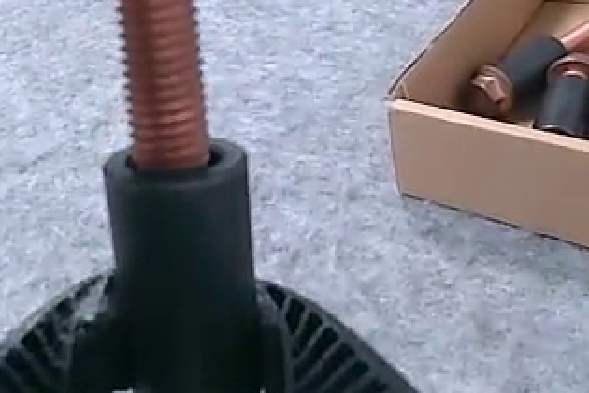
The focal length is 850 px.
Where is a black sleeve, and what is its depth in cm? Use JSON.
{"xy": [182, 281], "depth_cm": 11.5}
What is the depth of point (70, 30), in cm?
43.2
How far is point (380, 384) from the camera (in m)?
0.106
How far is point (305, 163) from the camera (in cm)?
31.8
